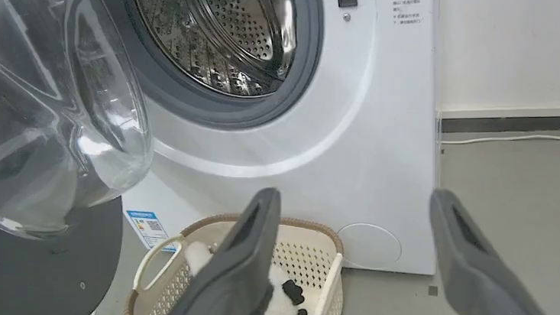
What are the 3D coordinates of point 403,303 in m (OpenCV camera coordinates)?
(0.212, 0.251, 0.614)

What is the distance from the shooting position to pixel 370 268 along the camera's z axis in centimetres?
64.9

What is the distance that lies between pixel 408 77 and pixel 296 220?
306 mm

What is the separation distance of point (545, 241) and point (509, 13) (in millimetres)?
520

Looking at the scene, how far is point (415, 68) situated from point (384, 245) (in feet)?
1.006

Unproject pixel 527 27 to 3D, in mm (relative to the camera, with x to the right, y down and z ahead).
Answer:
(568, -305, 800)

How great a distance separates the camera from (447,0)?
83.3 cm

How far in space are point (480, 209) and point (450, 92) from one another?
35.1 centimetres

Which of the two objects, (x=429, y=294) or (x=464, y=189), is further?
(x=464, y=189)

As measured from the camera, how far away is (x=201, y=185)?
67.7 cm

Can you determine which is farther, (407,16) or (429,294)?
(429,294)

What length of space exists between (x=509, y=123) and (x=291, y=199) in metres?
0.692

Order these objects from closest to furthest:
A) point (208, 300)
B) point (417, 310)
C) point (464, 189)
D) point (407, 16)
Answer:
point (208, 300), point (407, 16), point (417, 310), point (464, 189)

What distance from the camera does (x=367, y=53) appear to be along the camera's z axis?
45.6 cm

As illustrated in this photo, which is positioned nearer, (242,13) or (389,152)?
(389,152)

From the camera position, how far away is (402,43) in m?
0.416

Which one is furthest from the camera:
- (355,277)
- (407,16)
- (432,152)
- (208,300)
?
(355,277)

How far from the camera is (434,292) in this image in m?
0.611

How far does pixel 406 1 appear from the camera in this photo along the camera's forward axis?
39.2 cm

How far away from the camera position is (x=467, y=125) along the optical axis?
0.981 metres

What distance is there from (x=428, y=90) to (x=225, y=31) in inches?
21.74

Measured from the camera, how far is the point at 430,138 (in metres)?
0.465

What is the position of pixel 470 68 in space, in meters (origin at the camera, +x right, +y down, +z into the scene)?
(0.479, -0.228, 0.900)
